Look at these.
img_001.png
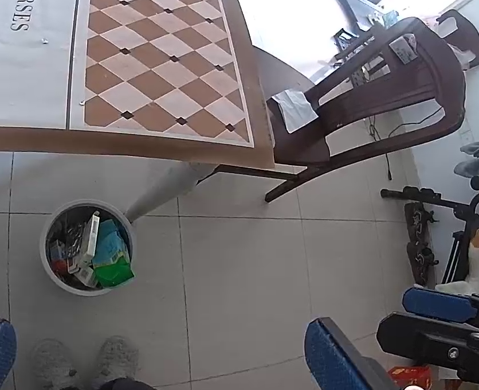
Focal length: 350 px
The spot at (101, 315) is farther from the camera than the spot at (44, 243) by 0.249 metres.
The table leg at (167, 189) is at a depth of 0.828 metres.
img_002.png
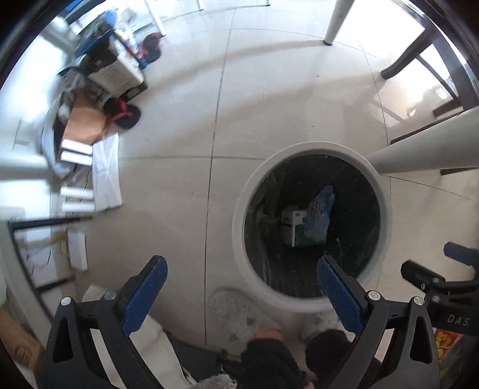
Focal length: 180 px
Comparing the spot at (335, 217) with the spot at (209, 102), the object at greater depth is the spot at (209, 102).
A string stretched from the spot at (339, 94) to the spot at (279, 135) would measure 0.283 metres.
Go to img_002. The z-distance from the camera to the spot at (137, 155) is 0.528 metres.
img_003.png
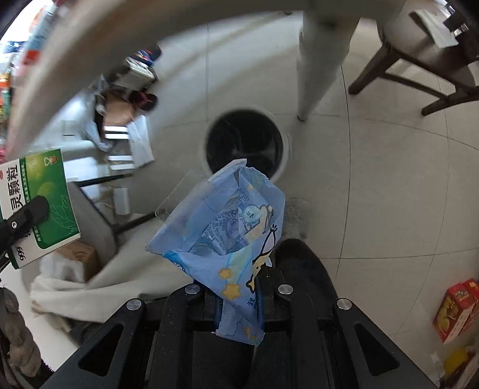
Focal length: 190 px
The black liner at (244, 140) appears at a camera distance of 0.628 metres.
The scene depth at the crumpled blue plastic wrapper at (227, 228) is 0.096 metres.
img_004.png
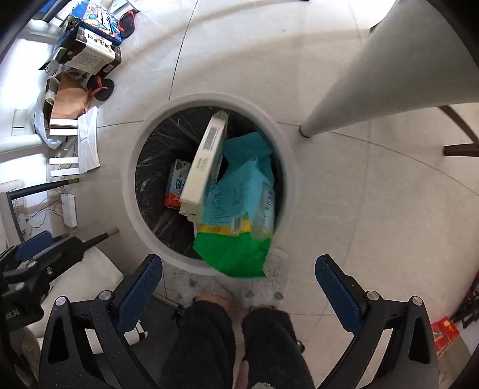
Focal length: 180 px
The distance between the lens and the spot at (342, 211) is 0.426 metres.
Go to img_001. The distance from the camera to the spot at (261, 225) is 1.431 metres.
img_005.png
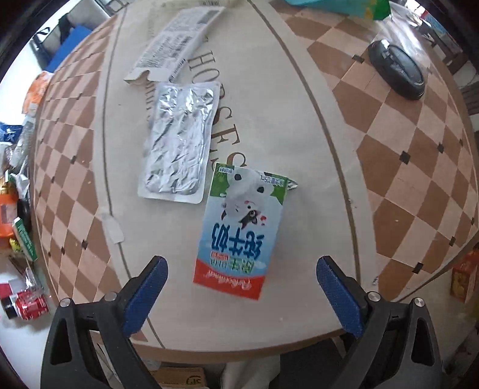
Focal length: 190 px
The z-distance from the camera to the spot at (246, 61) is 0.168 metres.
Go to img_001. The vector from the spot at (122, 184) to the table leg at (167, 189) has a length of 0.402 metres.
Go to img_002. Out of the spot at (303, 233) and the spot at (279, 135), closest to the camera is the spot at (303, 233).
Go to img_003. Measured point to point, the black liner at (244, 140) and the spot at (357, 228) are 0.568 metres apart.
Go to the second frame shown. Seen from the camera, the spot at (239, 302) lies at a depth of 0.488 metres.
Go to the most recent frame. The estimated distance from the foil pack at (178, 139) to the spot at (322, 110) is 0.144 metres.
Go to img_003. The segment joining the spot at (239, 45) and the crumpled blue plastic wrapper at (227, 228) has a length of 0.876 metres.
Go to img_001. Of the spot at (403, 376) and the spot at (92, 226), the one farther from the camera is the spot at (403, 376).
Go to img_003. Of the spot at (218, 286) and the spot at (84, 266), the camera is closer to the spot at (218, 286).
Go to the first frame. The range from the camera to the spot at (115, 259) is 0.813 metres.
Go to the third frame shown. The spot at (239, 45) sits 0.660 metres from the camera.
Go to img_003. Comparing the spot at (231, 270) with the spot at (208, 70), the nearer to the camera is the spot at (231, 270).
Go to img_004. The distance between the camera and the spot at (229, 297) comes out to 0.518 metres.
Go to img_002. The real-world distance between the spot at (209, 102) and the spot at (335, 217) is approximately 0.481 metres.
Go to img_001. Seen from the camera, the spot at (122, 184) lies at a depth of 1.159 metres.
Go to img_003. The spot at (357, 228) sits 0.683 metres from the camera.
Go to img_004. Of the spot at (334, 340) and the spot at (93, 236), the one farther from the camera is the spot at (93, 236).
